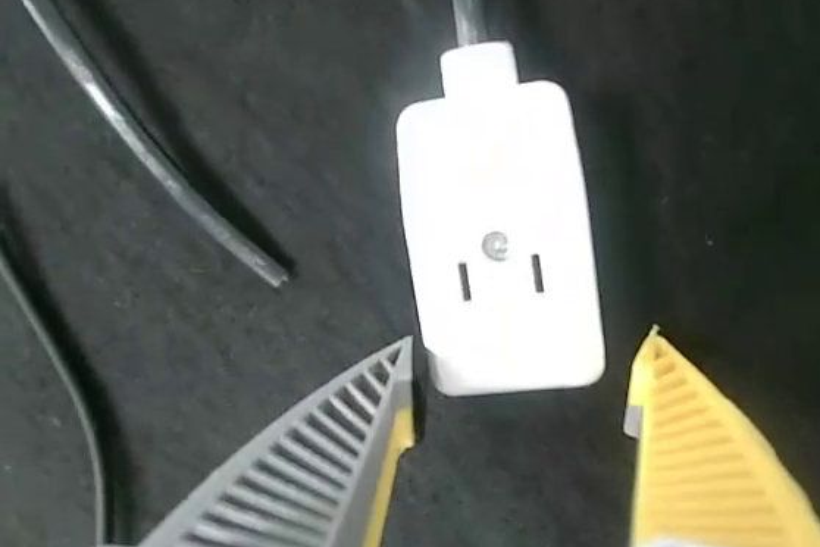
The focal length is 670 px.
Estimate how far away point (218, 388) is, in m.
0.151
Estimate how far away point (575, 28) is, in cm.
12.2
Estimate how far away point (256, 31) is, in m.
0.136
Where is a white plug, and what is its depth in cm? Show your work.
Pixel: (494, 202)
Endpoints: (471, 46), (520, 390)
Size in the image = sqrt((520 - 471)^2 + (390 - 46)^2) = 347 px
Actual size ≈ 5.6 cm
Distance = focal length * actual size / size in the image = 670 * 5.6 / 347 = 10.8 cm
